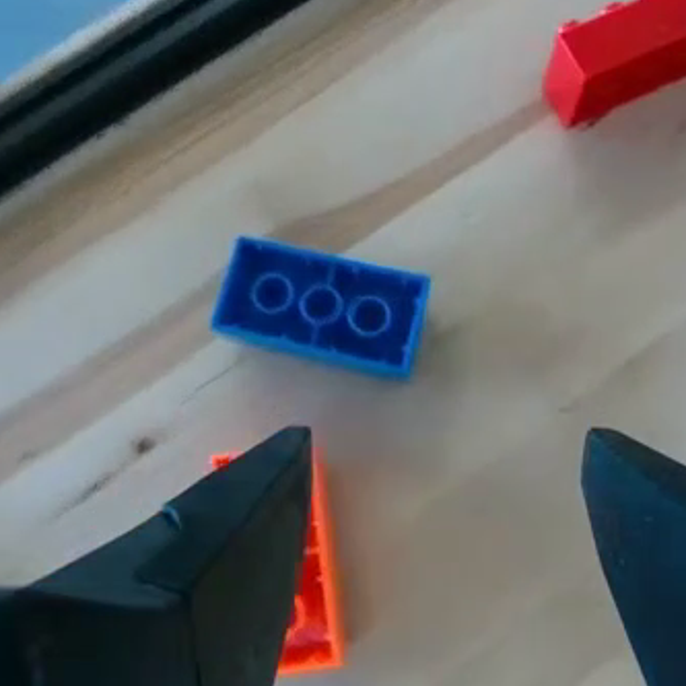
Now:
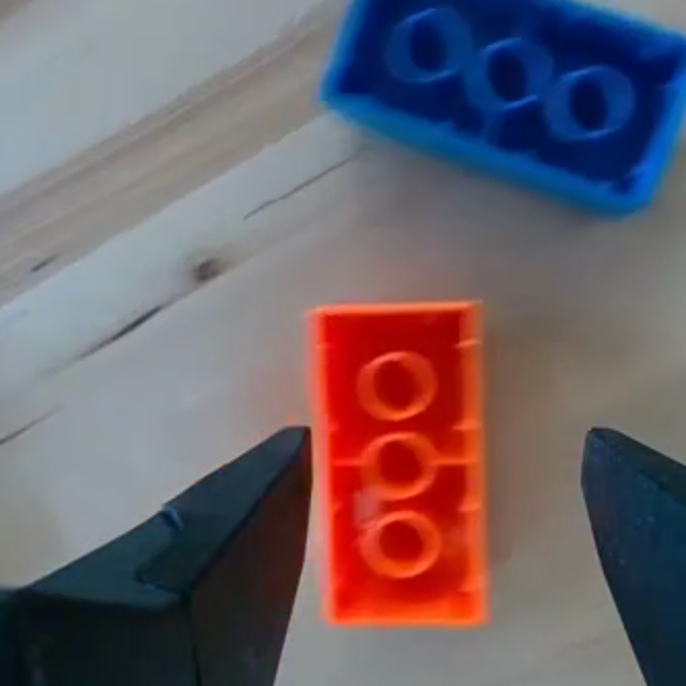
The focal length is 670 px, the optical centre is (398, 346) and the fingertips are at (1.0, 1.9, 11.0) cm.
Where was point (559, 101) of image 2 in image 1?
[353, 316]
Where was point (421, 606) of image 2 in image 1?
[300, 658]
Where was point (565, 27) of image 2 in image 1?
[352, 275]
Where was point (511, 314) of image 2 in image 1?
[348, 457]
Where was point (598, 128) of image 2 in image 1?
[379, 328]
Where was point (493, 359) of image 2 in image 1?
[336, 486]
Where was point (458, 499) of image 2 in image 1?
[315, 578]
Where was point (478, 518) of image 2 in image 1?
[329, 592]
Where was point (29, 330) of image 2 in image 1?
[19, 501]
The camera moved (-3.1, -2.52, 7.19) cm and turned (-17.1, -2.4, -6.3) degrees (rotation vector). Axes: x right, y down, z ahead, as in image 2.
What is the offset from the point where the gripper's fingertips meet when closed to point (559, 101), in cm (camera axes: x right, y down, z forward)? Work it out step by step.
Match in image 1: (353, 316)
Lens distortion: small
Without the rotation = (353, 316) rotated by (17.1, 2.4, 6.3) degrees = (395, 104)
Parallax in x = 395 - 559 = -164 px
Pixels from centre = 395 - 398 = -3 px
Depth = (focal length * move right - pixels from centre * move ahead) / parallax = (670 * (-3.1) - (-3) * 7.19) / (-164) = (-2077 - (-21.57)) / (-164) = -2055.43 / (-164) = 12.5 cm
Right of the camera = (x - centre x) * depth / focal length = (559 - 398) * 12.5 / 670 = 3.0 cm
Down from the camera = (y - centre y) * depth / focal length = (101 - 346) * 12.5 / 670 = -4.6 cm
From the fingertips = (right, down, depth) - fingertips = (3.0, -4.6, 12.5) - (1.0, 1.9, 11.0) = (2.0, -6.5, 1.5) cm
Between the fingers? no
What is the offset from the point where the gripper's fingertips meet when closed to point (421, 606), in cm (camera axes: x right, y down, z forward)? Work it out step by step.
Match in image 1: (300, 658)
Lens distortion: small
Without the rotation = (300, 658) rotated by (17.1, 2.4, 6.3) degrees = (315, 428)
Parallax in y = 428 - 606 = -178 px
Pixels from centre = 428 - 346 = 82 px
Depth = (focal length * move down - pixels from centre * move ahead) / parallax = (670 * (-2.52) - 82 * 7.19) / (-178) = (-1688.4 - 589.58) / (-178) = -2277.98 / (-178) = 12.8 cm
Right of the camera = (x - centre x) * depth / focal length = (421 - 398) * 12.8 / 670 = 0.4 cm
Down from the camera = (y - centre y) * depth / focal length = (606 - 346) * 12.8 / 670 = 5.0 cm
From the fingertips = (right, down, depth) - fingertips = (0.4, 5.0, 12.8) - (1.0, 1.9, 11.0) = (-0.6, 3.1, 1.8) cm
Between the fingers? no
